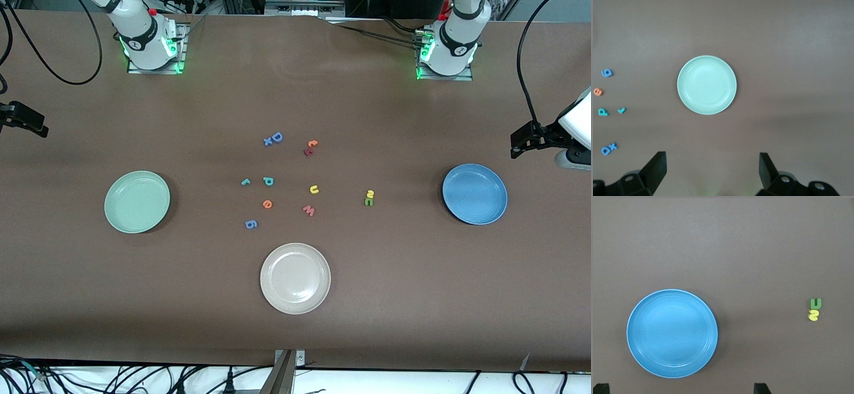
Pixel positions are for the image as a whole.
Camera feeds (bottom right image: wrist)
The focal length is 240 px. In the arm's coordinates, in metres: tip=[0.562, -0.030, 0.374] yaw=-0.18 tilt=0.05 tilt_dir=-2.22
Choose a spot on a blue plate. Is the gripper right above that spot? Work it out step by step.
Blue plate: pixel (671, 334)
Spot straight below the gripper: (697, 302)
Offset right in the image ≈ -0.059 m
Offset up in the image ≈ -0.073 m
Image right, in the arm's axes = (cos(yaw), sin(yaw)) = (cos(-0.18), sin(-0.18)) = (0.984, -0.179)
Image up, in the arm's axes = (-sin(yaw), cos(yaw)) = (0.179, 0.984)
Move = offset right * image right + offset up * image up = -0.059 * (0.984, -0.179) + (-0.073) * (0.179, 0.984) = (-0.071, -0.061) m
Target = tip + move = (0.562, -0.030) + (-0.071, -0.061) = (0.491, -0.091) m
Distance to move = sqrt((-0.071)^2 + (-0.061)^2) = 0.094 m
Lined up (within 0.02 m)? 0.094 >= 0.02, so no
